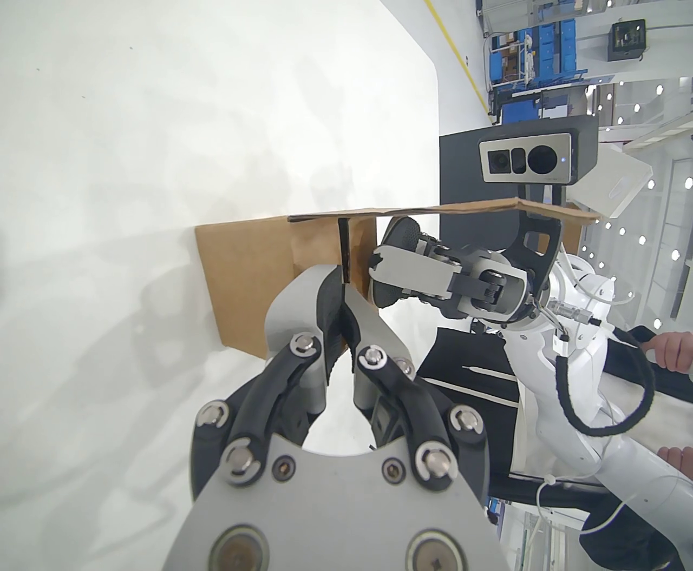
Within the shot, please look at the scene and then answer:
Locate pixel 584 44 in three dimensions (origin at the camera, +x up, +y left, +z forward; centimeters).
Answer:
(503.5, -507.0, 453.0)

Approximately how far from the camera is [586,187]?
34.65 inches

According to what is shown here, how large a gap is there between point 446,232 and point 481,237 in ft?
0.434

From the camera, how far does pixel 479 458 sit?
67 millimetres

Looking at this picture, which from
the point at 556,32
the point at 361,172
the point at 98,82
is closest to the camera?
the point at 98,82

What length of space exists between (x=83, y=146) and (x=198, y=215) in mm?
61

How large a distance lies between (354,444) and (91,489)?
0.299 meters

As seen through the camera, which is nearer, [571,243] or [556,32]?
[571,243]

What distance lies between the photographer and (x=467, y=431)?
7.1cm

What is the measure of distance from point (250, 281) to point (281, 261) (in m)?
0.029

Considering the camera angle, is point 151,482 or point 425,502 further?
point 151,482

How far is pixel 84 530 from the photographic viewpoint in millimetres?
116

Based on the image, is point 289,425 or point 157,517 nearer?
point 289,425

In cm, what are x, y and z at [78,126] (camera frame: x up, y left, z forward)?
(7.5, 11.9, 10.8)

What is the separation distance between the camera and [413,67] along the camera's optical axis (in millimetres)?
394

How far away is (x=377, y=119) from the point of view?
32.1 cm

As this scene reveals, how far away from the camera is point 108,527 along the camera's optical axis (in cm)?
12.6

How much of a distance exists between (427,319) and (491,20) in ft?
21.926

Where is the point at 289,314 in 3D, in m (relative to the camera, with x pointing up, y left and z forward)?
(-0.010, 0.018, 0.098)

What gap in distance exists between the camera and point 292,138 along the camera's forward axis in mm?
213

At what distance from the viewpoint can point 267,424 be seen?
0.229 feet

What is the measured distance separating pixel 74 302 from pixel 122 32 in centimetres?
13.7

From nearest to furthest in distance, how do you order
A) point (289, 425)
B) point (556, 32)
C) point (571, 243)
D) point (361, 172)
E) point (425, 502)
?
1. point (425, 502)
2. point (289, 425)
3. point (361, 172)
4. point (571, 243)
5. point (556, 32)
